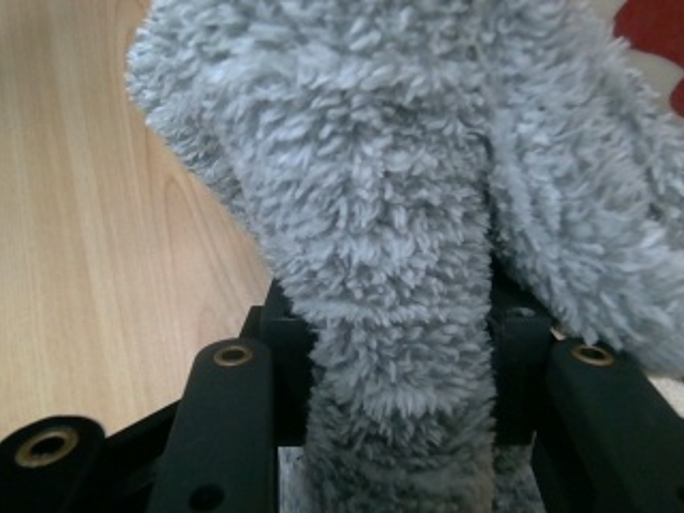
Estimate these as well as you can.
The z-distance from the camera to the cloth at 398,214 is 0.069 metres.
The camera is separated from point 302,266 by 0.074 metres.
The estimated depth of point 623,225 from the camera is 0.072 metres.
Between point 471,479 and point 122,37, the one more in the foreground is point 471,479.
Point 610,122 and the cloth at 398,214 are 0.037 metres apart.
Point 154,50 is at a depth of 0.075 metres.
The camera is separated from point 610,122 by 0.072 metres.
